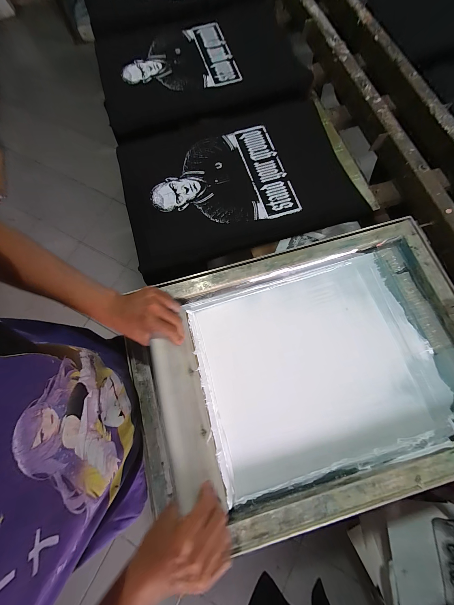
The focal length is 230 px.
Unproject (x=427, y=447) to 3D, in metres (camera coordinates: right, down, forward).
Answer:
(0.359, 0.260, 0.426)

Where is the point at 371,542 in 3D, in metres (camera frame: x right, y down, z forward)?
(0.494, 0.824, 0.821)

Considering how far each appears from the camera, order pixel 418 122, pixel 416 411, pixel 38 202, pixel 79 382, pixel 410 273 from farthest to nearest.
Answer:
pixel 38 202 → pixel 418 122 → pixel 410 273 → pixel 416 411 → pixel 79 382

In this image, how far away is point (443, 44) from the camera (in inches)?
26.55

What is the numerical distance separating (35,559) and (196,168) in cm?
69.6

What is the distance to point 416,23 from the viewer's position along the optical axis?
708 millimetres

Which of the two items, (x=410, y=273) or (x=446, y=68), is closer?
(x=410, y=273)

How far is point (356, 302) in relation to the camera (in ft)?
1.60

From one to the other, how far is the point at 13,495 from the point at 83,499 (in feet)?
0.28

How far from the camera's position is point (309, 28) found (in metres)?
0.71

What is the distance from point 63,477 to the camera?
221 millimetres

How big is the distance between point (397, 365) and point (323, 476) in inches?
9.88

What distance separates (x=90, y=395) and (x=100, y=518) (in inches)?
5.85

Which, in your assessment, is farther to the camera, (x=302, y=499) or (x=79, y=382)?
(x=302, y=499)

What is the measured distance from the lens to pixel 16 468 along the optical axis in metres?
0.18

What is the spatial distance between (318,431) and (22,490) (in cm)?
42.3

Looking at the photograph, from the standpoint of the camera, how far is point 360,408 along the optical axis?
44.1 cm

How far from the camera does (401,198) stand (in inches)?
24.20

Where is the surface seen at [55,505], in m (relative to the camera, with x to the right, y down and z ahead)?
(-0.152, 0.178, 0.204)

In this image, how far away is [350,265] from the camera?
1.702 ft

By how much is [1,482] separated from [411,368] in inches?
23.54

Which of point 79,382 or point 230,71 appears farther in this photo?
point 230,71

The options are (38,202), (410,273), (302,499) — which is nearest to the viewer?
(302,499)
